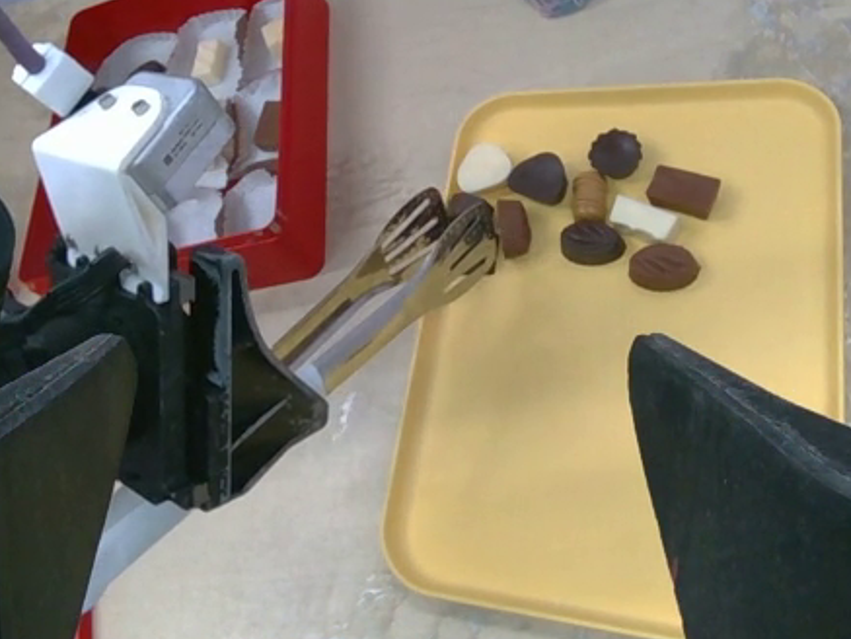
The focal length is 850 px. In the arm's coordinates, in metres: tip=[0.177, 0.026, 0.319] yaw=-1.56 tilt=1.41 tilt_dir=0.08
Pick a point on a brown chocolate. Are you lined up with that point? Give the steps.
Brown chocolate: pixel (684, 191)
Where the gripper would land if it went straight down: (618, 590)
Gap right in the image ≈ 0.063 m
Gap up in the image ≈ 0.200 m
Image right, in the arm's axes = (cos(yaw), sin(yaw)) = (cos(-1.56), sin(-1.56)) = (0.011, -1.000)
Image up, in the arm's axes = (-sin(yaw), cos(yaw)) = (1.000, 0.011)
Move = gap right × image right + gap up × image up = 0.063 × (0.011, -1.000) + 0.200 × (1.000, 0.011) = (0.201, -0.061) m
New position = tip + move = (0.177, 0.026) + (0.201, -0.061) = (0.378, -0.035) m
Length of the move = √(0.201² + (-0.061)²) = 0.210 m
Lined up (within 0.02 m)? 0.210 ≥ 0.02, so no
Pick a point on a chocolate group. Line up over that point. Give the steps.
Chocolate group: pixel (592, 246)
Where the gripper would land if it went straight down: (618, 590)
Gap right in the image ≈ 0.010 m (measured parallel to the ground, though from here the point appears left of the landing spot)
Gap up in the image ≈ 0.178 m
Image right, in the arm's axes = (cos(yaw), sin(yaw)) = (cos(-1.56), sin(-1.56)) = (0.011, -1.000)
Image up, in the arm's axes = (-sin(yaw), cos(yaw)) = (1.000, 0.011)
Move = gap right × image right + gap up × image up = 0.010 × (0.011, -1.000) + 0.178 × (1.000, 0.011) = (0.178, -0.008) m
New position = tip + move = (0.177, 0.026) + (0.178, -0.008) = (0.355, 0.018) m
Length of the move = √(0.178² + (-0.008)²) = 0.178 m
Lined up before the move (within 0.02 m)? 0.178 ≥ 0.02, so no
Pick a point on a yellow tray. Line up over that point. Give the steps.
Yellow tray: pixel (518, 513)
Where the gripper would land if it went straight down: (618, 590)
Gap right in the image ≈ -0.046 m
Gap up in the image ≈ 0.040 m
Image right, in the arm's axes = (cos(yaw), sin(yaw)) = (cos(-1.56), sin(-1.56)) = (0.011, -1.000)
Image up, in the arm's axes = (-sin(yaw), cos(yaw)) = (1.000, 0.011)
Move = gap right × image right + gap up × image up = -0.046 × (0.011, -1.000) + 0.040 × (1.000, 0.011) = (0.039, 0.046) m
New position = tip + move = (0.177, 0.026) + (0.039, 0.046) = (0.216, 0.072) m
Length of the move = √(0.039² + 0.046²) = 0.060 m
Lined up before the move (within 0.02 m)? 0.060 ≥ 0.02, so no
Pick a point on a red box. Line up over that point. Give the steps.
Red box: pixel (283, 252)
Where the gripper would land if it went straight down: (618, 590)
Gap right in the image ≈ -0.173 m
Gap up in the image ≈ 0.200 m
Image right, in the arm's axes = (cos(yaw), sin(yaw)) = (cos(-1.56), sin(-1.56)) = (0.011, -1.000)
Image up, in the arm's axes = (-sin(yaw), cos(yaw)) = (1.000, 0.011)
Move = gap right × image right + gap up × image up = -0.173 × (0.011, -1.000) + 0.200 × (1.000, 0.011) = (0.198, 0.175) m
New position = tip + move = (0.177, 0.026) + (0.198, 0.175) = (0.375, 0.201) m
Length of the move = √(0.198² + 0.175²) = 0.264 m
Lined up before the move (within 0.02 m)? 0.264 ≥ 0.02, so no
